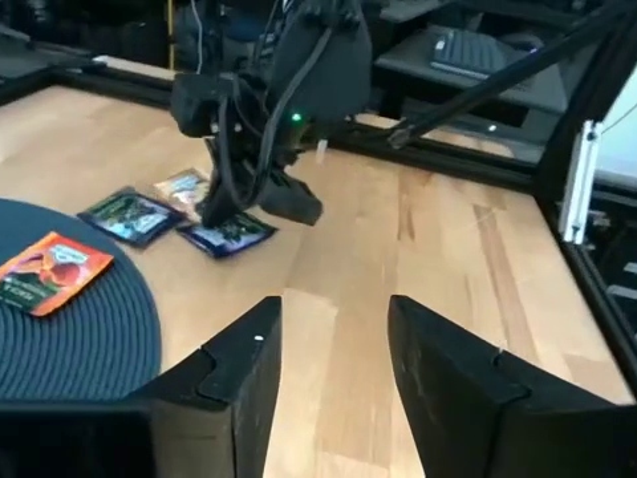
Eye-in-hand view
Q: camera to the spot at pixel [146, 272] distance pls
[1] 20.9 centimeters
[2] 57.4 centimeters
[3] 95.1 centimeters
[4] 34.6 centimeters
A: 4
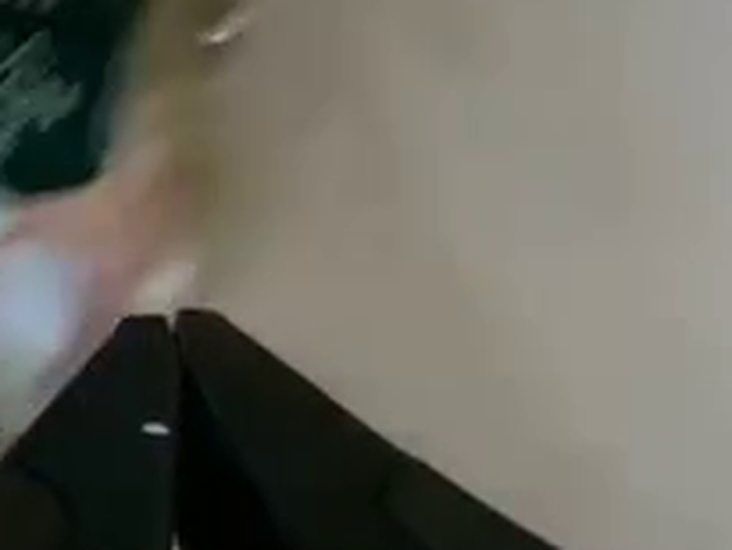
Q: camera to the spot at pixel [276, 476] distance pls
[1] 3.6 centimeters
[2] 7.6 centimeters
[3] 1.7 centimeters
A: 2
